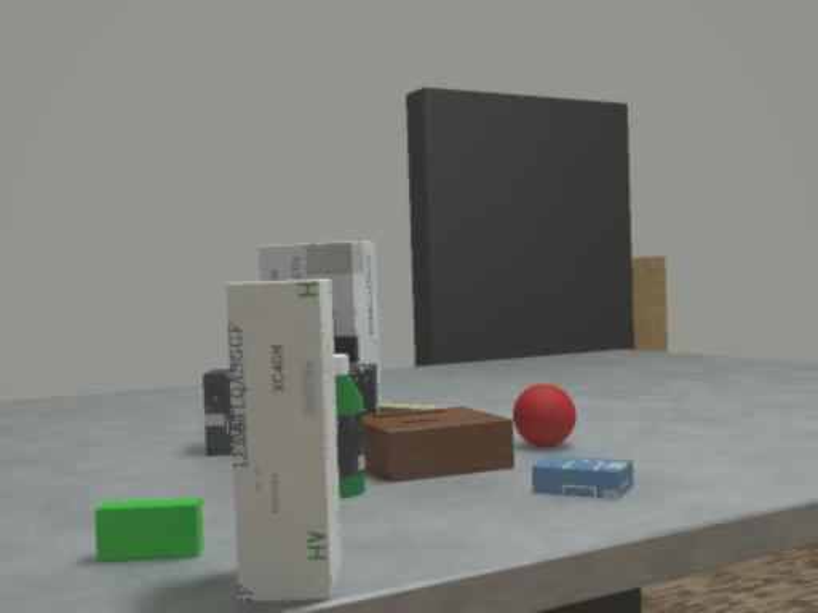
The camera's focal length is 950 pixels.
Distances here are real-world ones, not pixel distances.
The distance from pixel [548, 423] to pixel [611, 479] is 17.9 centimetres.
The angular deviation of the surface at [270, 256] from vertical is 0°.
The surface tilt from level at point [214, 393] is 90°.
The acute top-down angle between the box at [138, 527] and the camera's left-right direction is 3°.
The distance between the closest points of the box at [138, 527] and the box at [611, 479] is 23.8 centimetres.
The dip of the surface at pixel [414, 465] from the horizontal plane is 90°.
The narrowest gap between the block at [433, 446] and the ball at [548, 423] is 4.2 centimetres.
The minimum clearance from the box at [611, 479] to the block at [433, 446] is 5.6 centimetres.
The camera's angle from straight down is 88°.
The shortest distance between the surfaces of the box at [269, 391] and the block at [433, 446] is 20.3 centimetres.
